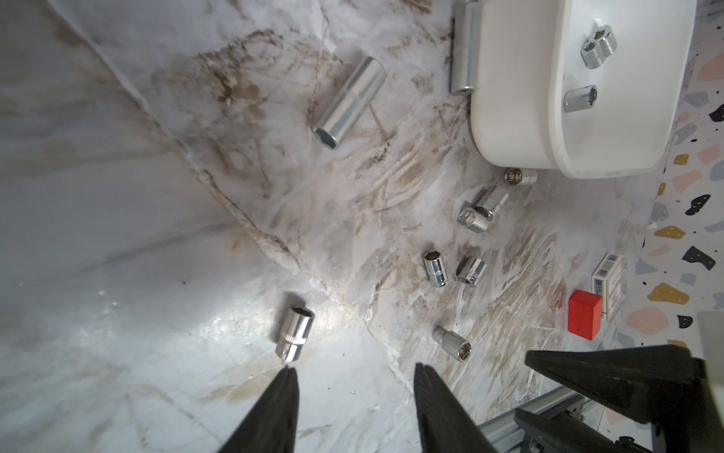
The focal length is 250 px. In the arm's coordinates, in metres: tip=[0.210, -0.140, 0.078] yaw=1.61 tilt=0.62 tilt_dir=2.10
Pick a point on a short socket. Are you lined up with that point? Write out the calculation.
Short socket: at (295, 333)
Going straight down, the gripper lands at: (305, 317)
Gap right in the picture ≈ -0.006 m
Gap up in the picture ≈ -0.007 m
Picture right, in the arm's axes = (cos(yaw), sin(yaw)) = (cos(1.61), sin(1.61)) = (-0.039, 0.999)
Picture up, in the arm's axes = (-sin(yaw), cos(yaw)) = (-0.999, -0.039)
Move = gap right * picture right + gap up * picture up = -0.006 * (-0.039, 0.999) + (-0.007) * (-0.999, -0.039) = (0.007, -0.006) m
Goal = tip + move = (0.210, -0.140) + (0.007, -0.006) = (0.217, -0.146) m
Length of the move = sqrt(0.007^2 + (-0.006)^2) = 0.009 m
Lined up (within 0.02 m)? 0.009 < 0.02, so yes
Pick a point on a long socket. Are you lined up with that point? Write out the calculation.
Long socket: at (464, 51)
Going straight down, the gripper lands at: (305, 317)
Gap right in the picture ≈ 0.117 m
Gap up in the picture ≈ 0.149 m
Picture right, in the arm's axes = (cos(yaw), sin(yaw)) = (cos(1.61), sin(1.61)) = (-0.039, 0.999)
Picture up, in the arm's axes = (-sin(yaw), cos(yaw)) = (-0.999, -0.039)
Move = gap right * picture right + gap up * picture up = 0.117 * (-0.039, 0.999) + 0.149 * (-0.999, -0.039) = (-0.153, 0.111) m
Goal = tip + move = (0.210, -0.140) + (-0.153, 0.111) = (0.057, -0.029) m
Length of the move = sqrt((-0.153)^2 + 0.111^2) = 0.189 m
Lined up (within 0.02 m)? 0.189 >= 0.02, so no
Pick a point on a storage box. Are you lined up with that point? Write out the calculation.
Storage box: at (517, 117)
Going straight down, the gripper lands at: (305, 317)
Gap right in the picture ≈ 0.132 m
Gap up in the picture ≈ 0.105 m
Picture right, in the arm's axes = (cos(yaw), sin(yaw)) = (cos(1.61), sin(1.61)) = (-0.039, 0.999)
Picture up, in the arm's axes = (-sin(yaw), cos(yaw)) = (-0.999, -0.039)
Move = gap right * picture right + gap up * picture up = 0.132 * (-0.039, 0.999) + 0.105 * (-0.999, -0.039) = (-0.110, 0.128) m
Goal = tip + move = (0.210, -0.140) + (-0.110, 0.128) = (0.100, -0.012) m
Length of the move = sqrt((-0.110)^2 + 0.128^2) = 0.169 m
Lined up (within 0.02 m)? 0.169 >= 0.02, so no
